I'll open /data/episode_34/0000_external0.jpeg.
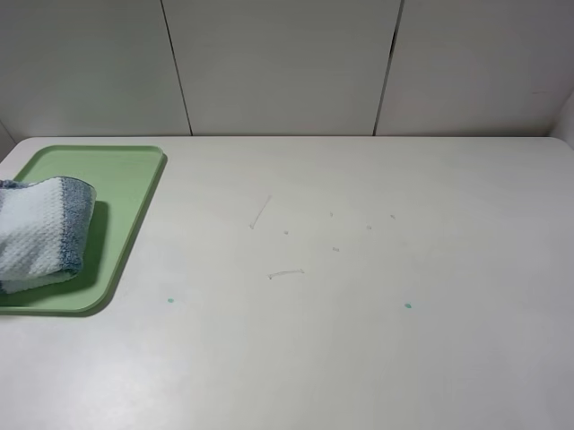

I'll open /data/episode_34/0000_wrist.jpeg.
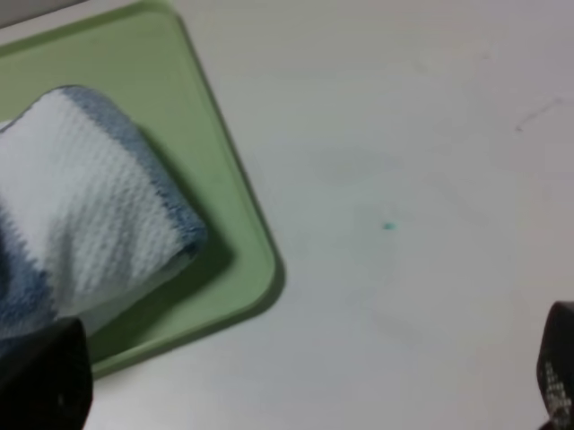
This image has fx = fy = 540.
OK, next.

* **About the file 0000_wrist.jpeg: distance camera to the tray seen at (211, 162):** 18 inches.
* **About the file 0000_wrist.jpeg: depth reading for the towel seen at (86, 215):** 13 inches.
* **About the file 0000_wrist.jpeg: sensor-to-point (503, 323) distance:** 14 inches.
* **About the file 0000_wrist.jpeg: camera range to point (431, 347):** 13 inches.
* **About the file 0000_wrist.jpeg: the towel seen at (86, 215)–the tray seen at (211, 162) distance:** 6 inches.
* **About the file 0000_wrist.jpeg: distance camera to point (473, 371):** 13 inches.
